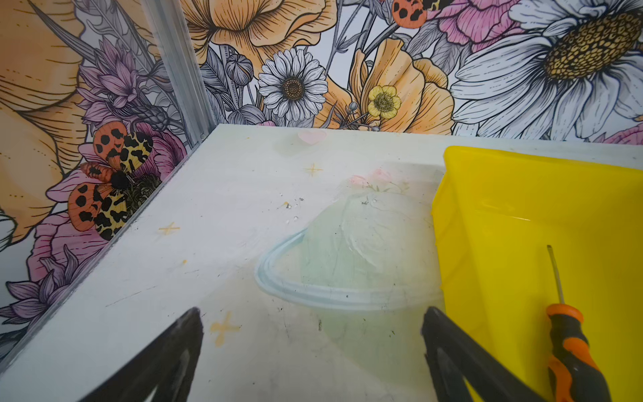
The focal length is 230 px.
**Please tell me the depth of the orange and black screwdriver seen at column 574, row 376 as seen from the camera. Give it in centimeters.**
14.7

